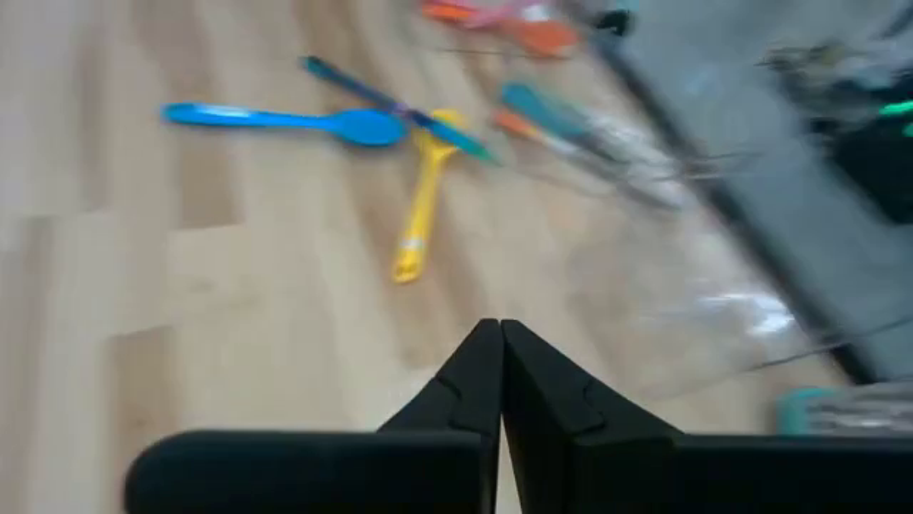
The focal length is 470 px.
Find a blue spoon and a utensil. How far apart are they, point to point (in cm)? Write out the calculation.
Blue spoon: at (368, 127), depth ≈ 43.5 cm
Utensil: at (318, 66), depth ≈ 47.2 cm
Gap across the image ≈ 9.4 cm
Depth gap = 47.2 − 43.5 = 3.7 cm
Straight-line distance = √(gap across the image² + depth gap²) = √(9.4² + 3.7²) = 10.1 cm
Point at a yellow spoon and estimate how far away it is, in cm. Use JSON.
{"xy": [435, 150], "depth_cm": 44.3}
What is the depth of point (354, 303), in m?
0.347
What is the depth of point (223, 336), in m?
0.308
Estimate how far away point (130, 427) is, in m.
0.266
